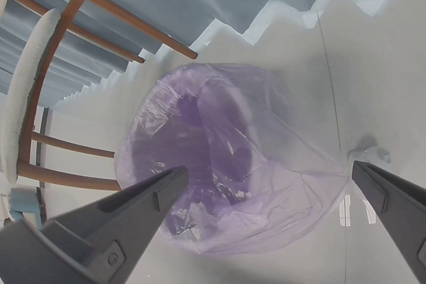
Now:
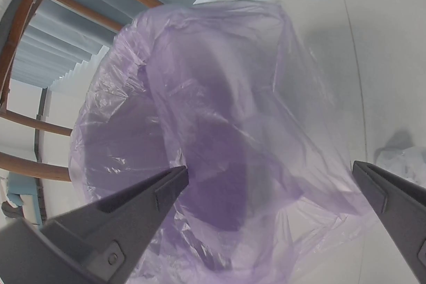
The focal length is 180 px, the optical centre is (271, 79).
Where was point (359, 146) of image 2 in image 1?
[336, 150]
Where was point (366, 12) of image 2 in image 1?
[339, 43]
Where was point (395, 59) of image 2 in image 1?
[361, 80]
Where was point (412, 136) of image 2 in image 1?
[376, 139]
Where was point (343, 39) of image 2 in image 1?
[320, 66]
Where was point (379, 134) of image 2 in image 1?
[350, 139]
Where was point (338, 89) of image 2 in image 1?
[317, 106]
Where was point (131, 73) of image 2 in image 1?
[172, 104]
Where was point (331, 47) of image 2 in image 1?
[311, 73]
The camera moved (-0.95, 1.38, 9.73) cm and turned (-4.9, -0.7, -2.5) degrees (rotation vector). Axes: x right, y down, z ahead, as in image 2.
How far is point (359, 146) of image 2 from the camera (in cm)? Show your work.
In image 1: (336, 150)
Lens distortion: too large to triangulate
Depth by eye ≈ 26.3 cm
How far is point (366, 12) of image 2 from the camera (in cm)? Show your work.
In image 1: (339, 43)
Lens distortion: too large to triangulate
Depth by eye ≈ 31.5 cm
